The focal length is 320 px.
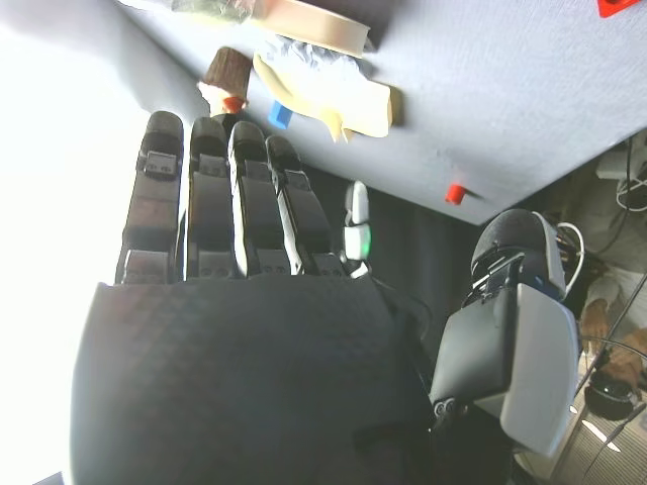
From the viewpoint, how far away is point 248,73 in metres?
0.441

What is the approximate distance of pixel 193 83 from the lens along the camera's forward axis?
59.5 centimetres

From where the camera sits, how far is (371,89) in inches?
14.74

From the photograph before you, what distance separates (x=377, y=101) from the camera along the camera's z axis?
392 millimetres

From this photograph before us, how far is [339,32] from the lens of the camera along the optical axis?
0.245m

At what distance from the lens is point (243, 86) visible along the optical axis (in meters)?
0.441
